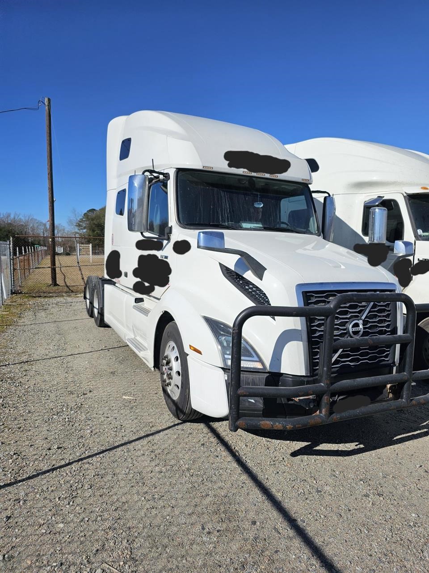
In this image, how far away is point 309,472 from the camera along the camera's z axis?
3.39 meters

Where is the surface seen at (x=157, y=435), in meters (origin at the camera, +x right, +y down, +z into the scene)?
(-0.55, 1.44, 3.92)

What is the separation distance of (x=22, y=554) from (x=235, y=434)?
2.13 metres

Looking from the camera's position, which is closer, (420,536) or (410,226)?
(420,536)

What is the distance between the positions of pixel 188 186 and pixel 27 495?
3.29 metres

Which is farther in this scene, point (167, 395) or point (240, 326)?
point (167, 395)

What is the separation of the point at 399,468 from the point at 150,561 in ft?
7.34

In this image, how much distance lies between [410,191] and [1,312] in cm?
984

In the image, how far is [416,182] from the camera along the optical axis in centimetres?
627

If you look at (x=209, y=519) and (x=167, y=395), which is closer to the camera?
(x=209, y=519)

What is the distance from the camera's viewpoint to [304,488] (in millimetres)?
3160

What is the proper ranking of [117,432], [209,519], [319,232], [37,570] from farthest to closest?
[319,232] → [117,432] → [209,519] → [37,570]

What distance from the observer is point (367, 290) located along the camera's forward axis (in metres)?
3.45

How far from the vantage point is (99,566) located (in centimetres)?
233

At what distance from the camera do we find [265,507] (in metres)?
2.90

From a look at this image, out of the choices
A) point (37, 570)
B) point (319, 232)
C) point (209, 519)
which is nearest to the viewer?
point (37, 570)

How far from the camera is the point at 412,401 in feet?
11.1

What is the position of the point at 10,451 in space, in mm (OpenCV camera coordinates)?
(-1785, 1442, 3553)

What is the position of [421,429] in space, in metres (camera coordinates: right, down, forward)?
(2.15, 1.48, 4.24)

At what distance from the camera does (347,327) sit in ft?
10.8

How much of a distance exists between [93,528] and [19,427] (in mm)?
1808

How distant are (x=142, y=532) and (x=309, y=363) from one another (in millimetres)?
1638

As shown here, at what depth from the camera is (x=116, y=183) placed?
710 cm
